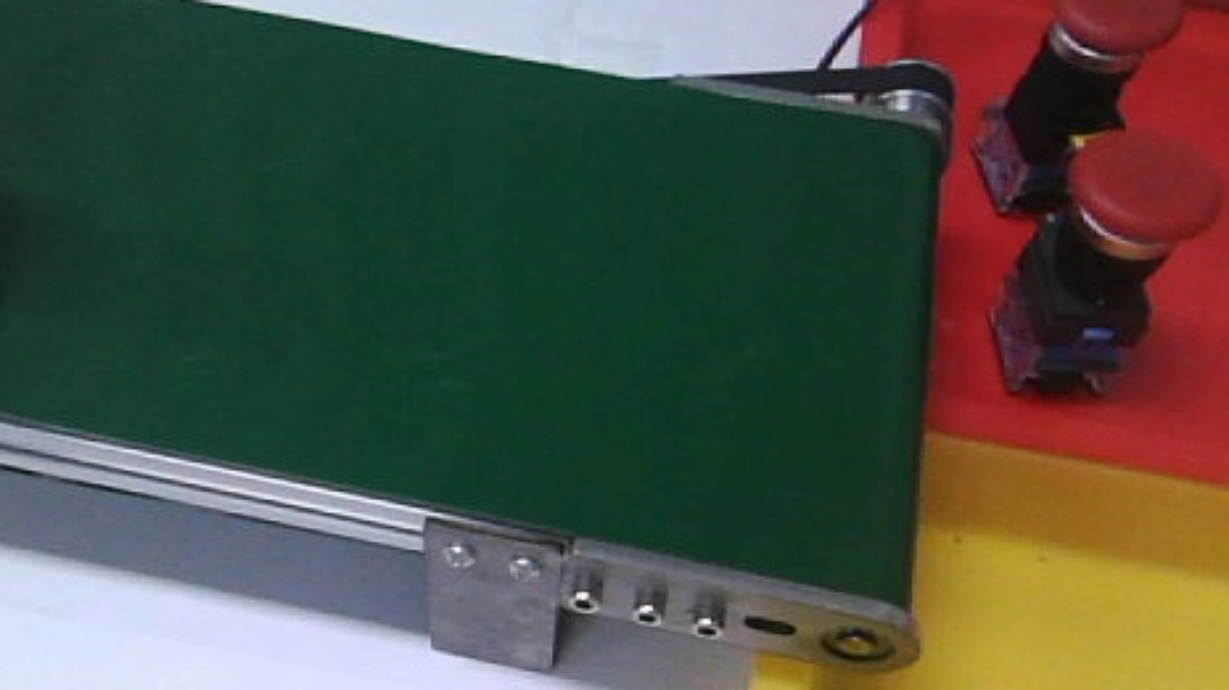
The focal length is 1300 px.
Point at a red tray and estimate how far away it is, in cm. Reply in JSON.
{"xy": [1227, 397], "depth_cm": 39.8}
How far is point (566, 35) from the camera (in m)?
0.478
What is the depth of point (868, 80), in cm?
37.3
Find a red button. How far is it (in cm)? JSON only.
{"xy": [1116, 3], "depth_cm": 38.0}
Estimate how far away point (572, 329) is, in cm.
32.4
